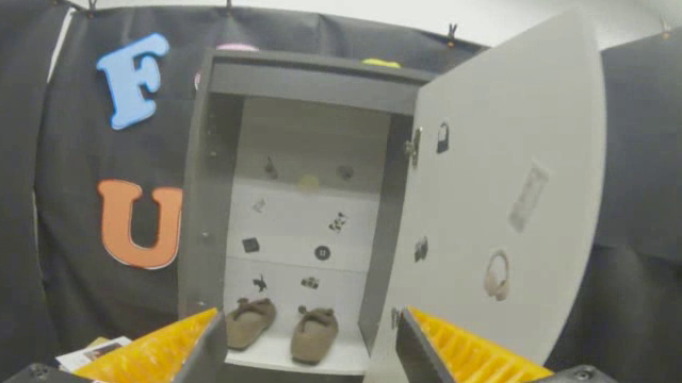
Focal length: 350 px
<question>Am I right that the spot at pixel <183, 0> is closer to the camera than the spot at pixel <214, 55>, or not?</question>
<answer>No</answer>
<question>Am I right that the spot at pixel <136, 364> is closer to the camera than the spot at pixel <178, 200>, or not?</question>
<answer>Yes</answer>
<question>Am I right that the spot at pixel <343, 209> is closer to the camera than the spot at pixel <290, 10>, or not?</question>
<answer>Yes</answer>
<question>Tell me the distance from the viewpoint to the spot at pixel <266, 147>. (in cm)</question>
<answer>Approx. 82.4 cm</answer>
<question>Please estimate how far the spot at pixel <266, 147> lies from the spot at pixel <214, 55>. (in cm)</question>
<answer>Approx. 39.0 cm</answer>
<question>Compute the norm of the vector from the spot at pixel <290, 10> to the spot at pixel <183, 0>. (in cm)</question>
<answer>Approx. 47.1 cm</answer>
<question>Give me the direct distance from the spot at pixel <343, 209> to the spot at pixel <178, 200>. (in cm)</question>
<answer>Approx. 51.1 cm</answer>
